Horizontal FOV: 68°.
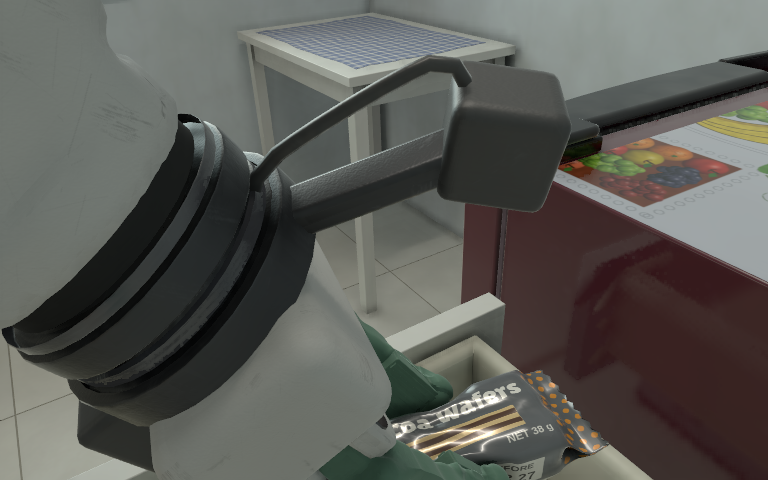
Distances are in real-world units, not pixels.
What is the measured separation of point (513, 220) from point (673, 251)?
144 mm

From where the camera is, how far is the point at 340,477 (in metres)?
0.14

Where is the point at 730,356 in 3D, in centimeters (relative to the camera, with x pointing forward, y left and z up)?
(33.4, -20.2, -6.8)

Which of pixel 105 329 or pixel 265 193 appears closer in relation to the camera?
pixel 105 329

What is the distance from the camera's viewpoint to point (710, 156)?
450mm

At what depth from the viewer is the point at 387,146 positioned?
249.8 cm

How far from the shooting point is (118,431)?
0.14m

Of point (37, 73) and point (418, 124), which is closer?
point (37, 73)

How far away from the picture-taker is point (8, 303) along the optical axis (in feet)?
0.31

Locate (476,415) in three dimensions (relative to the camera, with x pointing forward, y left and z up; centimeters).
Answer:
(22.8, -3.7, -7.0)

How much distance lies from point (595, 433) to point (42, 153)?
0.702ft

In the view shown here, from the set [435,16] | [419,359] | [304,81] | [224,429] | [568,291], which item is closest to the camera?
[224,429]

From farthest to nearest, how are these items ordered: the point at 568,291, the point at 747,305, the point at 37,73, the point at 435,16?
the point at 435,16, the point at 568,291, the point at 747,305, the point at 37,73

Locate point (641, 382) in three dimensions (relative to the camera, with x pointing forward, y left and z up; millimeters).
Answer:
(400, -180, -99)

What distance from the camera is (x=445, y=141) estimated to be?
0.12m

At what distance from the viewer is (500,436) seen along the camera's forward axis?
0.22 m

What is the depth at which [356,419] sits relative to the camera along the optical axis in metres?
0.12

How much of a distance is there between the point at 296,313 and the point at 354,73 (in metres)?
1.41

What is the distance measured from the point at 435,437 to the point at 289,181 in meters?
0.13

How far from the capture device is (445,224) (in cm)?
229.4

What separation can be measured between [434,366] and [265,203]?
0.953 feet

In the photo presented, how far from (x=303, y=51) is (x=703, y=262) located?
1.54 metres
